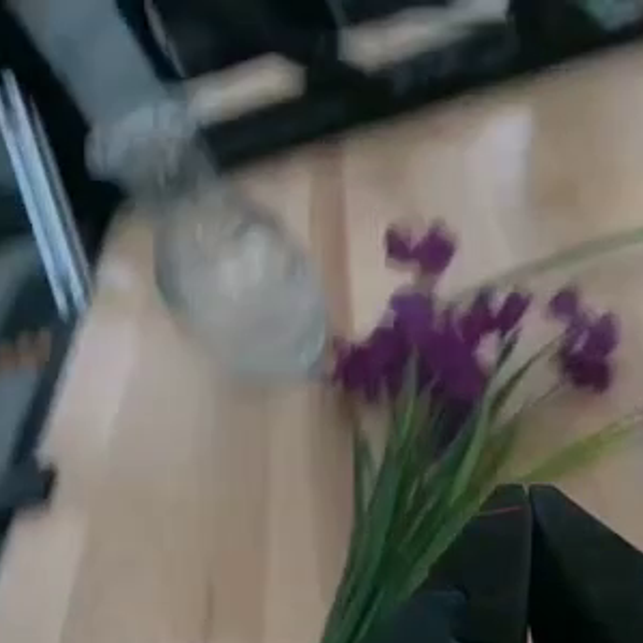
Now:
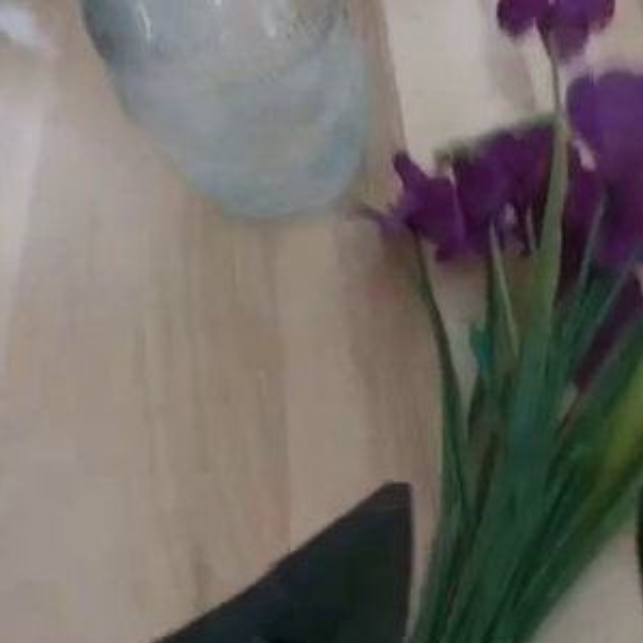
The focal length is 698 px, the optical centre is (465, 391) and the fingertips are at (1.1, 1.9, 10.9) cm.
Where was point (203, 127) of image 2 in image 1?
[225, 338]
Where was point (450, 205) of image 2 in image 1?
[368, 365]
